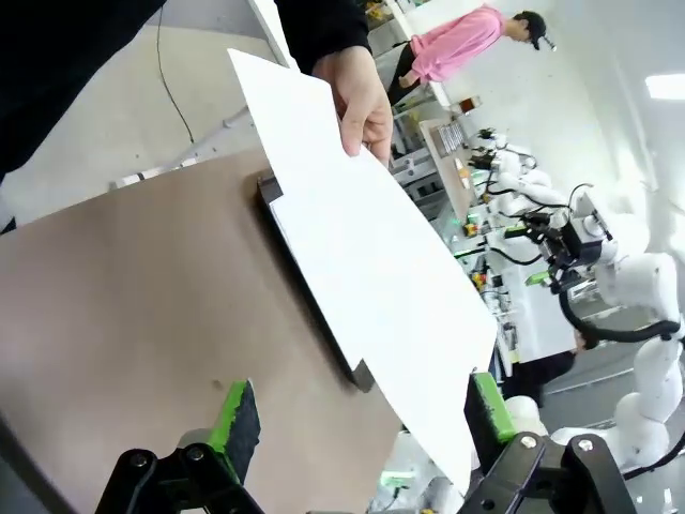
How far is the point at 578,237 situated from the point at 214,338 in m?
0.546

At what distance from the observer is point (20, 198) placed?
0.886 m

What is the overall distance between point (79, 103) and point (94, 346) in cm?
130.9

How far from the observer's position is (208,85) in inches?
70.39

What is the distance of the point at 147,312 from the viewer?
35.6cm

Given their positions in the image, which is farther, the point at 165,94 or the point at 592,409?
the point at 592,409

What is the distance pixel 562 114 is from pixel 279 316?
3.633 metres

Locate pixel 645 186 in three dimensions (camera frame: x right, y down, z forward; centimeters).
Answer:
(296.0, -74.3, 288.0)

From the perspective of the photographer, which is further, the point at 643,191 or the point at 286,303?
the point at 643,191

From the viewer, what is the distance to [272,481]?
421mm

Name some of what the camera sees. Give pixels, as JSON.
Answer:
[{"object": "blank white sheet", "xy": [364, 246]}]

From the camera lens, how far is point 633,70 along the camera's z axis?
2460 mm

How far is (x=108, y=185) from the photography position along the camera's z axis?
46.81 inches

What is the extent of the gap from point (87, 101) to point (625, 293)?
1.727 m

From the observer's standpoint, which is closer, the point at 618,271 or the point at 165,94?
the point at 618,271

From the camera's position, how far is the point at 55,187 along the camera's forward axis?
1.002 m

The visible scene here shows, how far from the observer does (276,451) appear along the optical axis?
0.445 metres

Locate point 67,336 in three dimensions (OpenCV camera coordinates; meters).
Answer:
(-0.242, 0.065, 0.276)
